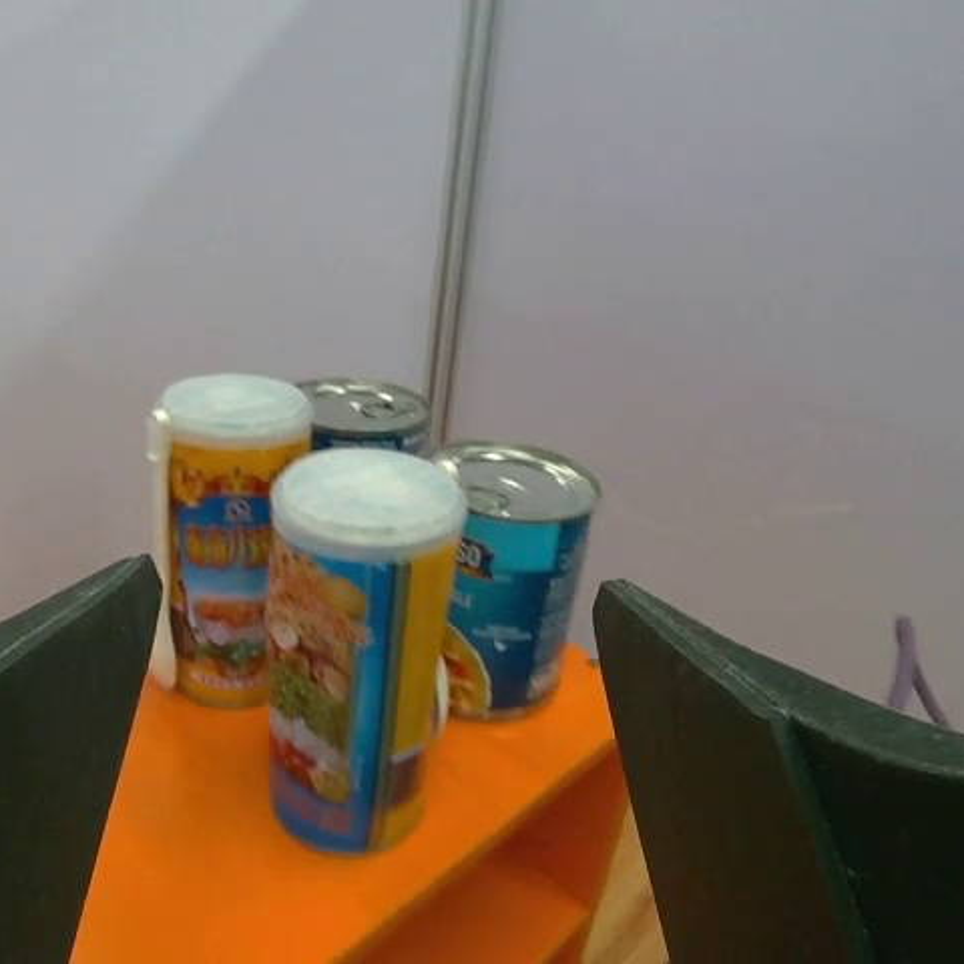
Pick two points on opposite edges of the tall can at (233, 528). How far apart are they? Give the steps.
Real span ≈ 15.4 cm
Edges: (233, 374), (233, 707)
Span in the image = 707 - 374 = 333 px
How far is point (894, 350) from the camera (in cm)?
64.3
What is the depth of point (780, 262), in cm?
68.7
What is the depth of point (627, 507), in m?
0.85
